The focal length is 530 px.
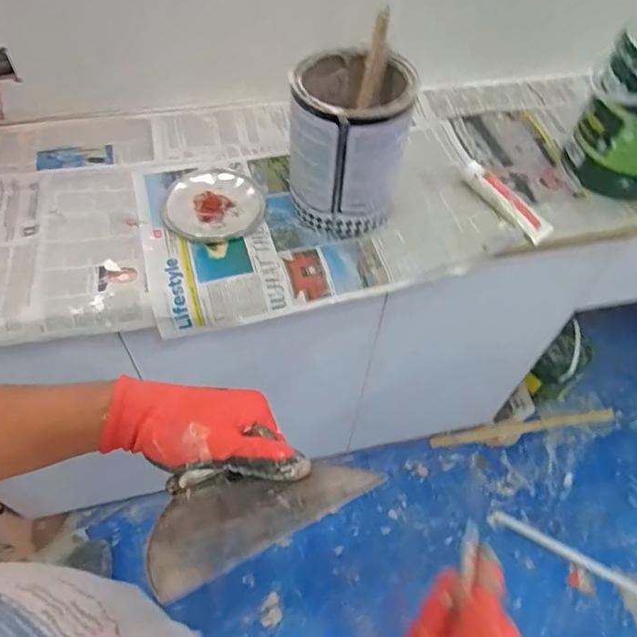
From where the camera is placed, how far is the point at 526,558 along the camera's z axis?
4.577 feet

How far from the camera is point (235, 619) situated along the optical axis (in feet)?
4.186

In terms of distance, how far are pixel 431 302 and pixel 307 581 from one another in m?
0.798

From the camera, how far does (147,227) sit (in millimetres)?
787

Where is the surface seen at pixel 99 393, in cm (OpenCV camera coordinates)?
(-15.6, 5.3, 37.3)

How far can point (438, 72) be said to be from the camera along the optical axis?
112.8 centimetres

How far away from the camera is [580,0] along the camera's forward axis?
0.980 meters

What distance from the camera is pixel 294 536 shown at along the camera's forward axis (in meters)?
1.404

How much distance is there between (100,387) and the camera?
1.240 ft

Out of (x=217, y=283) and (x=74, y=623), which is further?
(x=217, y=283)

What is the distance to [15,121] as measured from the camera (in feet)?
3.027

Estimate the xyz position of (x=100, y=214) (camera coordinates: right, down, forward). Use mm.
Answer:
(-332, -158, 796)

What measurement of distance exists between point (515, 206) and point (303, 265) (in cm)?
35.1

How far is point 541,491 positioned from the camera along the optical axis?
149.9cm

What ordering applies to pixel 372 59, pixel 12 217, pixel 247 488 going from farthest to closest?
1. pixel 12 217
2. pixel 372 59
3. pixel 247 488

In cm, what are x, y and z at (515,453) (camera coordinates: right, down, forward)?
(57.6, 39.3, 154.7)

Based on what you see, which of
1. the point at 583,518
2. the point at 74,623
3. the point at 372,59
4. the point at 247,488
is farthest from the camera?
the point at 583,518

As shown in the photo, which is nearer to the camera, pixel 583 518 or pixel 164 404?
pixel 164 404

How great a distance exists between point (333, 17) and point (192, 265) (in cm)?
65.6

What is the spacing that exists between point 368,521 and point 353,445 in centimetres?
21.2

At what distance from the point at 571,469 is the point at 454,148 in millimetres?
1077

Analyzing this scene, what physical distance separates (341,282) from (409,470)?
3.034 feet

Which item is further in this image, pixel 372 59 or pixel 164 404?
pixel 372 59
